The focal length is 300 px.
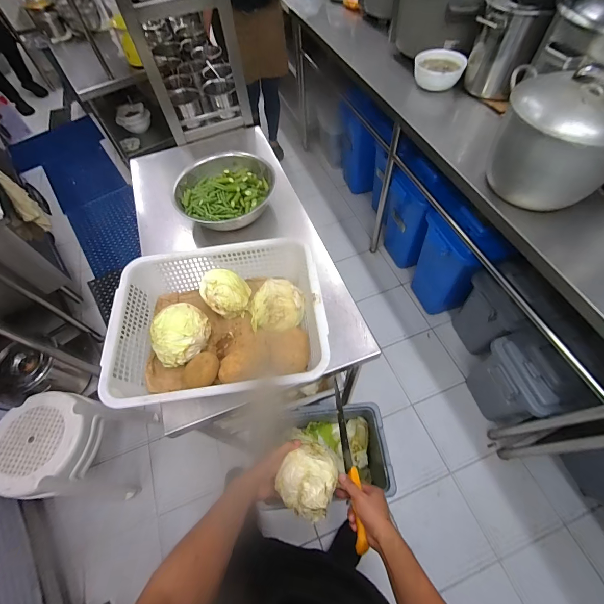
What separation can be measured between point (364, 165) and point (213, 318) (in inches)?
67.77

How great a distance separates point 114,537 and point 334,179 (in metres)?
2.48

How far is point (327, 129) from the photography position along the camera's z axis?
7.288ft

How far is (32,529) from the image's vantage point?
117.9cm

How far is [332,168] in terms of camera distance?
2384mm

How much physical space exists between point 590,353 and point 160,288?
1.34 m

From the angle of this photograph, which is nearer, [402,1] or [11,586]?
[11,586]

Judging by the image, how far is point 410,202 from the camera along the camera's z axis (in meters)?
1.47

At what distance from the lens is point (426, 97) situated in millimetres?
1342

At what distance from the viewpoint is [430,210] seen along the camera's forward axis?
1349mm

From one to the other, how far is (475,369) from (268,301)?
1202mm

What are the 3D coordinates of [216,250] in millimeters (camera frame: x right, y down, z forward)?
(-203, -122, 724)

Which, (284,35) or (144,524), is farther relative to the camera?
(284,35)

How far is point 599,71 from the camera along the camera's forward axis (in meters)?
0.72

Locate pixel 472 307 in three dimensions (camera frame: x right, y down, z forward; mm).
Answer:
(789, 27, 1410)

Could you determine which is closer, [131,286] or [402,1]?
[131,286]

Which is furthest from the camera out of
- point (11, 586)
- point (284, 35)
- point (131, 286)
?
point (284, 35)

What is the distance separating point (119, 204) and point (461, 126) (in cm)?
241.6

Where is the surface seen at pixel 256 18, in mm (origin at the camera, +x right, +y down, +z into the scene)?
(-281, -1765, 1896)

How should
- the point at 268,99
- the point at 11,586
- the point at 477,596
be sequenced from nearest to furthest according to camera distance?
the point at 11,586 → the point at 477,596 → the point at 268,99

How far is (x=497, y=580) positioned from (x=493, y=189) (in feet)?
4.78

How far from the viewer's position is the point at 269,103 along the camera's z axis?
236.3cm

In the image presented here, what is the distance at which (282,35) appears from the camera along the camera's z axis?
2.02 meters
